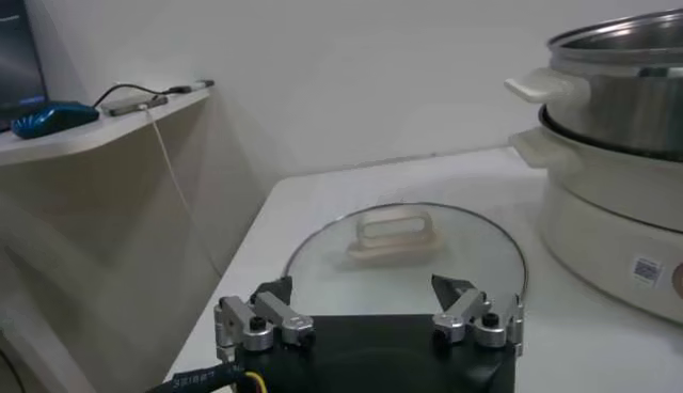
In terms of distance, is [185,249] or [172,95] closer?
[172,95]

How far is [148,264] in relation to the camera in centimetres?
90.4

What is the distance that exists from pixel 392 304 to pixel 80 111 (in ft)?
1.60

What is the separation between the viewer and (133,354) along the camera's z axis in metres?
1.06

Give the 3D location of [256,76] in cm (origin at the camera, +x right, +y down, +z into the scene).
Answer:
(-17.4, -24.3, 68.9)

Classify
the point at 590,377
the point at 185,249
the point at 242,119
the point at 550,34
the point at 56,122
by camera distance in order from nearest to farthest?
1. the point at 590,377
2. the point at 56,122
3. the point at 550,34
4. the point at 242,119
5. the point at 185,249

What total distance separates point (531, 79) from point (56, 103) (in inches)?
23.16

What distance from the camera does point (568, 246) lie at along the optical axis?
13.85 inches

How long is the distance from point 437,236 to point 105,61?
2.426ft

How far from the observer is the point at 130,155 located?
0.77 metres

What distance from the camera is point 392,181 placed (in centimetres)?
64.7

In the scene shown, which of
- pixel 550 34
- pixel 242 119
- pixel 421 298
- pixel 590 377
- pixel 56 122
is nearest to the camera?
pixel 590 377

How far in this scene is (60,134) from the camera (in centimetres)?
44.8

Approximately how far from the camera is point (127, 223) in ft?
2.80

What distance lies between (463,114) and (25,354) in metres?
1.24

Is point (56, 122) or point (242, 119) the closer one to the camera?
point (56, 122)

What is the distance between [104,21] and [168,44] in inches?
5.05

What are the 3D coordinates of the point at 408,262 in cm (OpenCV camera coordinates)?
(7.7, 7.5, 42.7)

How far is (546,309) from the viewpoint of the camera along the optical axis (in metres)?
0.33

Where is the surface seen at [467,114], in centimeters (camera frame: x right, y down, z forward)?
(24.0, -16.6, 68.2)

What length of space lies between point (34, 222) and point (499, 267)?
1068 mm

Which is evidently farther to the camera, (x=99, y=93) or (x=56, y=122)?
(x=99, y=93)

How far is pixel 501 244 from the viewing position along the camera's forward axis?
426 millimetres
